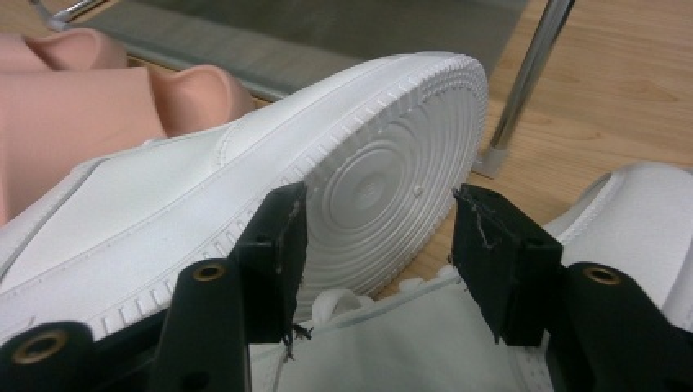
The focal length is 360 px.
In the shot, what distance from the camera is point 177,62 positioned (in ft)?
1.058

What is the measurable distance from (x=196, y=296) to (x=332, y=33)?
32.8 cm

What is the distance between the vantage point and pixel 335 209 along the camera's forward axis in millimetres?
133

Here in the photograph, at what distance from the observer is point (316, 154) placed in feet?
0.351

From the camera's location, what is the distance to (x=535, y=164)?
23.7 cm

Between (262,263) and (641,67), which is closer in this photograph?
(262,263)

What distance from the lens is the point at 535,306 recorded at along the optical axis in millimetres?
72

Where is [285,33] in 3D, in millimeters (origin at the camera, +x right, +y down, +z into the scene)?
(-59, -158, 345)

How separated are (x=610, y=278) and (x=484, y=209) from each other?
28 millimetres

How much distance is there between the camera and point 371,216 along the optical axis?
0.521 feet

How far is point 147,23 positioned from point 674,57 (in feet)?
1.635

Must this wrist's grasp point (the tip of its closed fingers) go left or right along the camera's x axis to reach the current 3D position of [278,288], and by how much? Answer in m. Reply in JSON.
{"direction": "left", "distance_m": 0.022}

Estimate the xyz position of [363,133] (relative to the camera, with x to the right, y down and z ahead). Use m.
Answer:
(0.007, -0.023, 0.131)

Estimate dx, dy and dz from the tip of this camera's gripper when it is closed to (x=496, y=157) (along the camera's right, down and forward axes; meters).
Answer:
(0.084, -0.030, 0.107)

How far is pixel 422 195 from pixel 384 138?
0.164ft

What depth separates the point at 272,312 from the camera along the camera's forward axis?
0.074 meters

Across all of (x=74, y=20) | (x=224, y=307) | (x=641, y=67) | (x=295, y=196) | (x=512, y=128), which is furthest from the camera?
(x=74, y=20)

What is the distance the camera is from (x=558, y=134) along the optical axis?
9.89 inches

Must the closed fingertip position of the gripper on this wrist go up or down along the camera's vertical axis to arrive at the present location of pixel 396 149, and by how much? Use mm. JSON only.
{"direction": "up", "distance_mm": 26}

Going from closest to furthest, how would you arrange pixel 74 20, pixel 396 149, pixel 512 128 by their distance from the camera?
1. pixel 396 149
2. pixel 512 128
3. pixel 74 20

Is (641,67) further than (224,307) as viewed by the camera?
Yes

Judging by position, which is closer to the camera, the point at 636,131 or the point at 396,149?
the point at 396,149

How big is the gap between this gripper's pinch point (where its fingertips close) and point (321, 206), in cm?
2.0

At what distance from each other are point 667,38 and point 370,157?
13.61 inches

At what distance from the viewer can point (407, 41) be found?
0.324 metres

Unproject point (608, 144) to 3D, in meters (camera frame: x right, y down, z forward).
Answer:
(0.181, -0.035, 0.243)

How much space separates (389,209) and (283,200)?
3.35 inches
